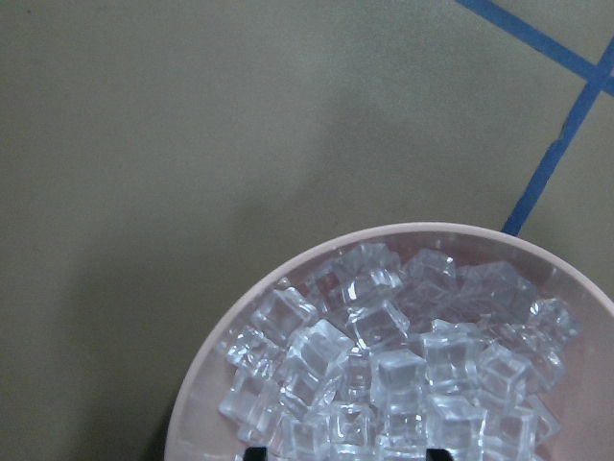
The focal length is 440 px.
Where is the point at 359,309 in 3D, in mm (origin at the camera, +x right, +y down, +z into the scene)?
(24, 38, 212)

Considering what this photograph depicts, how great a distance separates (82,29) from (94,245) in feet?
0.407

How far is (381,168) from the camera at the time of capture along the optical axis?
264 millimetres

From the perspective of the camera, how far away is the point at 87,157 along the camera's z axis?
0.845 feet

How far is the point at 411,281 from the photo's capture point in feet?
0.711

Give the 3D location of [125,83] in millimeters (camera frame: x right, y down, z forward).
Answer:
(-105, -84, 256)

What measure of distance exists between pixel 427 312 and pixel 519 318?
1.65 inches

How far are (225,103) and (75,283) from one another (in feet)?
0.454

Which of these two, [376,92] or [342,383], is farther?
[376,92]

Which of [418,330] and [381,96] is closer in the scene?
[418,330]

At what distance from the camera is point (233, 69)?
10.12 inches

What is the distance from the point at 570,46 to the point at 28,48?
12.44 inches

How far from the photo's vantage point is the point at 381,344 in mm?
215

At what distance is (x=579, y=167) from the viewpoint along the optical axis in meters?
0.268

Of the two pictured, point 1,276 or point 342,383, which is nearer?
point 342,383

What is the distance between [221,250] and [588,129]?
0.232 m

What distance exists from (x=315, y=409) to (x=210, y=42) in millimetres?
208

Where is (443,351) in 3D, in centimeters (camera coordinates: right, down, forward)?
(6.4, 5.8, 21.0)

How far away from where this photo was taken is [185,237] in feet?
0.860

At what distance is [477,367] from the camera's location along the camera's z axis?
0.212 metres

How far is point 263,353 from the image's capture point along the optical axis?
212 mm
